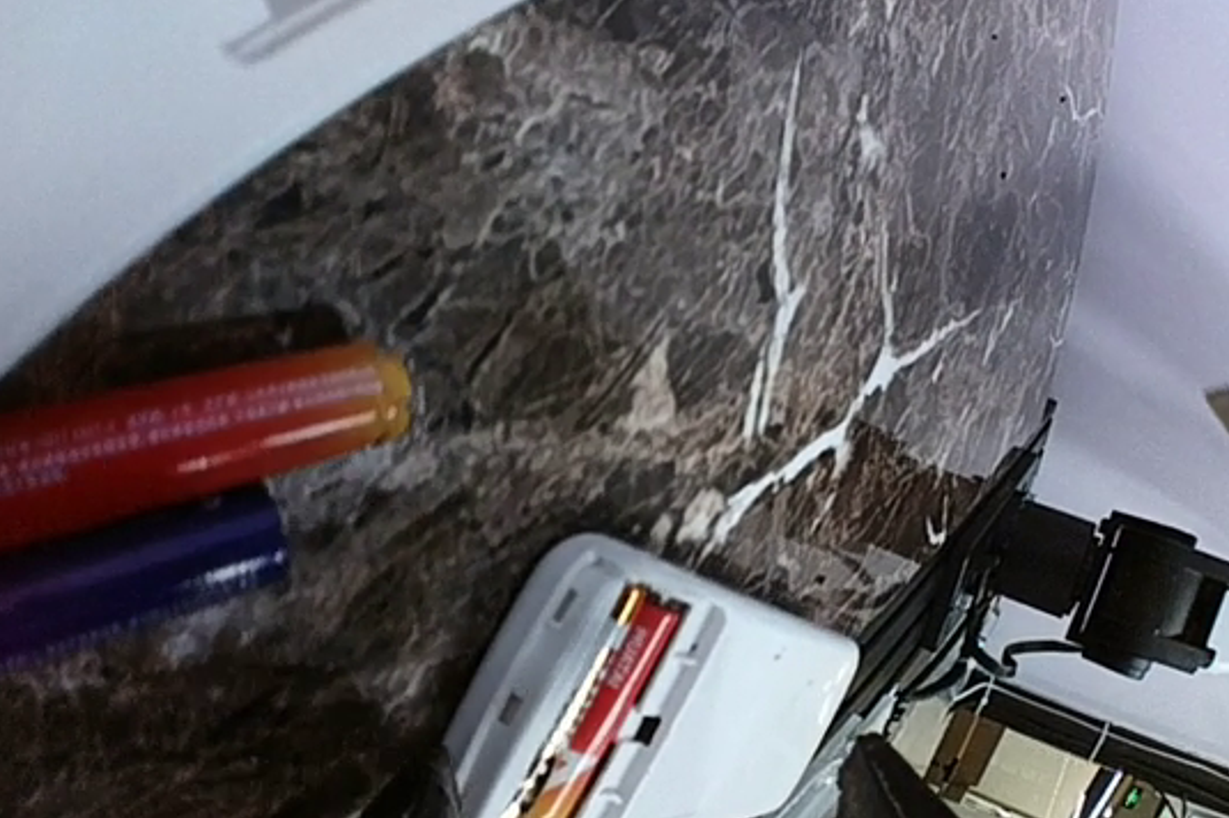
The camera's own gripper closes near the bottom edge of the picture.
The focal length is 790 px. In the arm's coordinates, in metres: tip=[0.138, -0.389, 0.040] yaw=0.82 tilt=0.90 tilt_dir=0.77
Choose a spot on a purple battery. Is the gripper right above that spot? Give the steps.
Purple battery: at (19, 610)
Where the gripper would land: (563, 722)
Offset right in the picture ≈ -0.051 m
Offset up in the picture ≈ 0.053 m
Picture right, in the arm's axes = (cos(yaw), sin(yaw)) = (cos(0.82), sin(0.82)) = (0.682, 0.731)
Picture up, in the arm's axes = (-sin(yaw), cos(yaw)) = (-0.731, 0.682)
Move = offset right · picture right + offset up · picture up = -0.051 · (0.682, 0.731) + 0.053 · (-0.731, 0.682) = (-0.074, -0.001) m
Target = tip + move = (0.138, -0.389) + (-0.074, -0.001) = (0.064, -0.390) m
Length of the move = √((-0.074)² + (-0.001)²) = 0.074 m
Lined up (within 0.02 m)? 0.074 ≥ 0.02, so no
